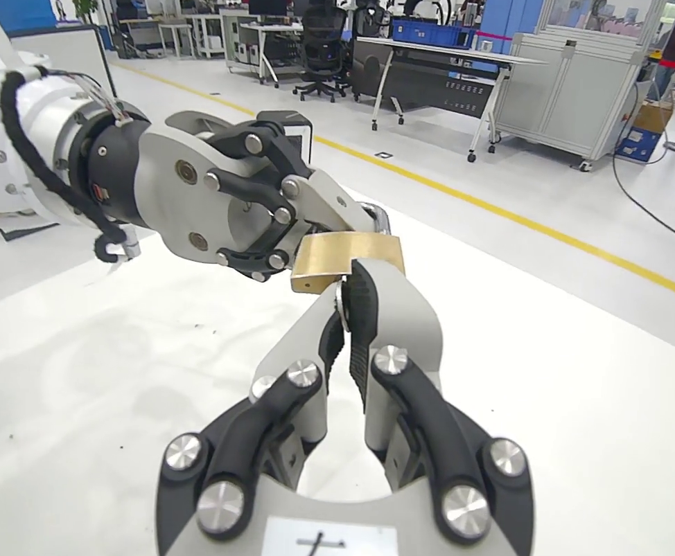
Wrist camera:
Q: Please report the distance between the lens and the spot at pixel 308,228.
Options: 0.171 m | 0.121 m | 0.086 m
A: 0.171 m
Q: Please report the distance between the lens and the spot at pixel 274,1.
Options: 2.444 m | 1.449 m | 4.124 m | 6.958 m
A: 4.124 m
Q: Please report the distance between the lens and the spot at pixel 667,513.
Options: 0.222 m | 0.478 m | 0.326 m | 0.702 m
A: 0.222 m
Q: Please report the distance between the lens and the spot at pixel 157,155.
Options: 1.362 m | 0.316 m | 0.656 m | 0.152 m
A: 0.152 m
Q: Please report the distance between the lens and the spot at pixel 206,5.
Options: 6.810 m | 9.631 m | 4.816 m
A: 4.816 m
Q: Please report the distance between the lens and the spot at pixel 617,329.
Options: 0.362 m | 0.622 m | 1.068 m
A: 0.362 m
